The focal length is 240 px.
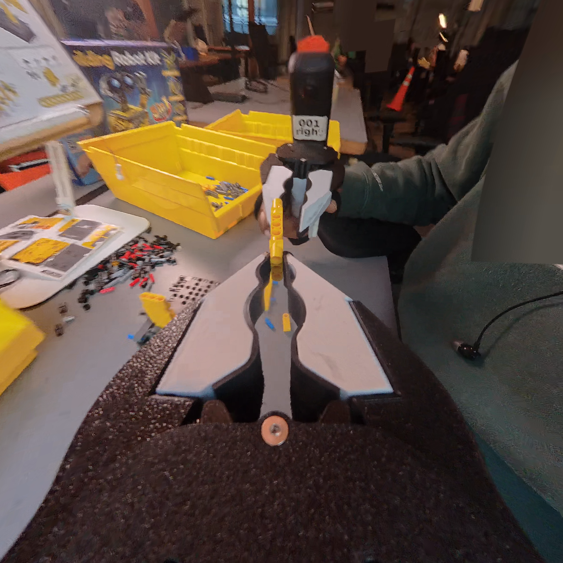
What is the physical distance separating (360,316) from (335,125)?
26.59 inches

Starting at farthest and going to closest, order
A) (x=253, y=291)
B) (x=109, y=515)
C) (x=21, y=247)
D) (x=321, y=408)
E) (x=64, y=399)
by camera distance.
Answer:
(x=21, y=247) → (x=64, y=399) → (x=253, y=291) → (x=321, y=408) → (x=109, y=515)

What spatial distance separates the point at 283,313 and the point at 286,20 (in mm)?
6743

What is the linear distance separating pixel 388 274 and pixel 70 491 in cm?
38.4

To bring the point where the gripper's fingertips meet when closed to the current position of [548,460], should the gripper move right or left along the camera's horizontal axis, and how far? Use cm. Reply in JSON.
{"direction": "right", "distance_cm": 15.7}

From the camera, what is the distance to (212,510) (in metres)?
0.041

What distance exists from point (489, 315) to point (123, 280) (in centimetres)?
40.8

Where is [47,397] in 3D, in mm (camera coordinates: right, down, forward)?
(-219, 109, 221)

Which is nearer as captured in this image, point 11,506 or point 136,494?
point 136,494

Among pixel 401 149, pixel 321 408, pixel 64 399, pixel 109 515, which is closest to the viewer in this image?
pixel 109 515

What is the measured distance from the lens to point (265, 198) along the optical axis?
23.3 cm

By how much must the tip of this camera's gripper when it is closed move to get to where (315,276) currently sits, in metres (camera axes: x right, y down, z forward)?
(0.016, 0.012, -0.040)

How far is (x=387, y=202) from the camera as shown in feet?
1.259

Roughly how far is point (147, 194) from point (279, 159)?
0.268 metres

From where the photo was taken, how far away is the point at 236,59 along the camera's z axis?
3687mm

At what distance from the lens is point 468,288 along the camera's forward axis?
20.5cm

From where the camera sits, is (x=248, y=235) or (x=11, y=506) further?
(x=248, y=235)

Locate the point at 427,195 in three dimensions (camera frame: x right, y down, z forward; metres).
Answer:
(0.235, -0.138, 0.381)

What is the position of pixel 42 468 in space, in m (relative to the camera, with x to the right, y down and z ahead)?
(-0.188, 0.147, 0.185)

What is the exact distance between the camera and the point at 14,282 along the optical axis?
1.019ft

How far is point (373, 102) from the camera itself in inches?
107.71

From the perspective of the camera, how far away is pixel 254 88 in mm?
1166

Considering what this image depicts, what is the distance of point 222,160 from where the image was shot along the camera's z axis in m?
0.525

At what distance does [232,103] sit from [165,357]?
1119 mm

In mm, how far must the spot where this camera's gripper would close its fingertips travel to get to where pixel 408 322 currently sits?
190

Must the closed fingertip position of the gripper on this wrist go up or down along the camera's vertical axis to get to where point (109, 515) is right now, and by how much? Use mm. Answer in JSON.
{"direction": "down", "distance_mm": 55}

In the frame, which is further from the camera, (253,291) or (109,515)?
(253,291)
